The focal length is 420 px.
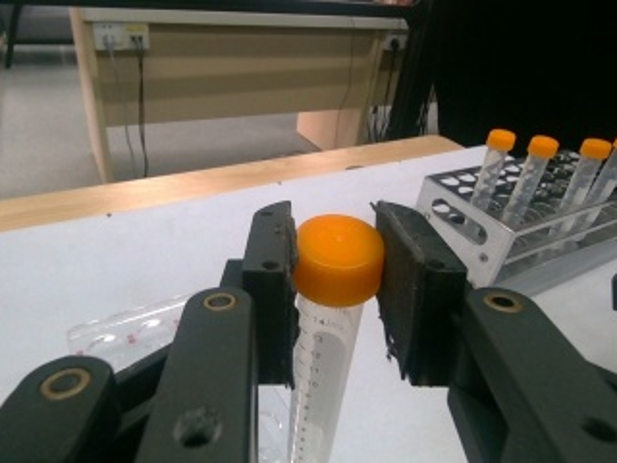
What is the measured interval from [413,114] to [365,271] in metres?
1.656

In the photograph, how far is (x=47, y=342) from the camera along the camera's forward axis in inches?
11.07

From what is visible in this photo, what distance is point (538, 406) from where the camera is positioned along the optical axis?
5.0cm

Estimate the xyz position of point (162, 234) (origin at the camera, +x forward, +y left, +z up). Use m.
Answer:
(0.401, 0.142, -0.003)

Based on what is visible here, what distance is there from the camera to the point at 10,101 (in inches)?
98.78

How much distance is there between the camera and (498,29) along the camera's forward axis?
130.0 centimetres

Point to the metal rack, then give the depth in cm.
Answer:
(536, 222), 35.8 cm

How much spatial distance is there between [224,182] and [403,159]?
29.6 cm

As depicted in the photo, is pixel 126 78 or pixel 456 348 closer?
pixel 456 348

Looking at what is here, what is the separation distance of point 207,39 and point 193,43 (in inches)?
2.01

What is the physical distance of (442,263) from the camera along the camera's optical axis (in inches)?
3.01

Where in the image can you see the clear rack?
(122, 334)

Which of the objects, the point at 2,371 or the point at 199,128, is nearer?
the point at 2,371

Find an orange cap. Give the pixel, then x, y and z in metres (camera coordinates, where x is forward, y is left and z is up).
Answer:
(340,259), at (0.092, -0.007, -0.006)

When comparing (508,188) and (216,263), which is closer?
(216,263)

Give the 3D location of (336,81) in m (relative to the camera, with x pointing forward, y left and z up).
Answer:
(1.803, -0.118, 0.642)

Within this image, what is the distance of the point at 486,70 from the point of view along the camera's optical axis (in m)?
1.373

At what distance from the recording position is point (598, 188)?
0.418 meters

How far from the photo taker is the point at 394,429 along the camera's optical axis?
264mm

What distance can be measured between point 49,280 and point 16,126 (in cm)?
240.0
